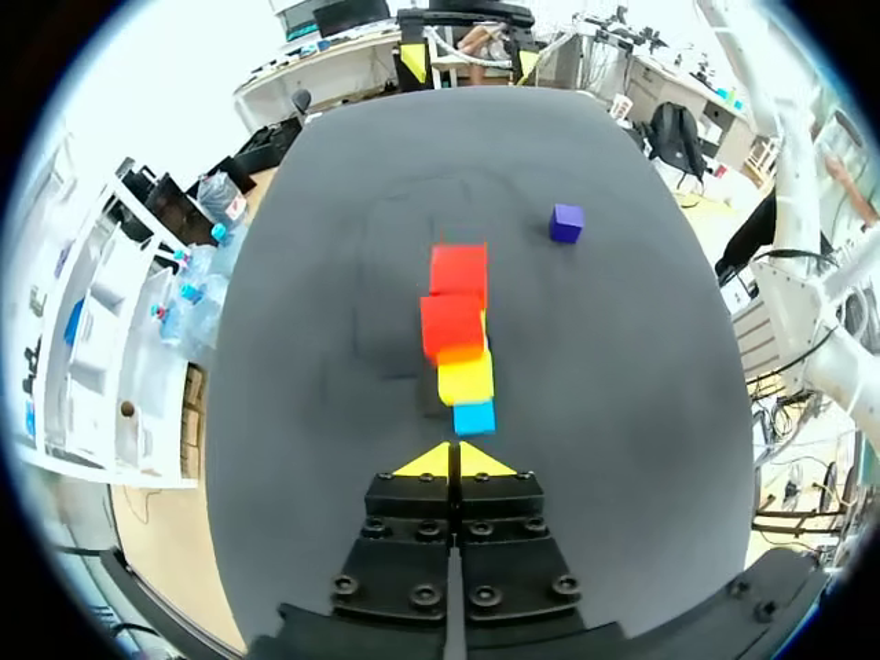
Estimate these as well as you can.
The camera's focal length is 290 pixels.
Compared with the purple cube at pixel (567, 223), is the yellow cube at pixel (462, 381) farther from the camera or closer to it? Closer.
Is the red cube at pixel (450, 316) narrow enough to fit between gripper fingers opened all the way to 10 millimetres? No.
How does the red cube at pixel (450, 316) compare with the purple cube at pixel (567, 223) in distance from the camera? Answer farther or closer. Closer.
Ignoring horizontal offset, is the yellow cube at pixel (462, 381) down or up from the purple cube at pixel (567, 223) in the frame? Down.
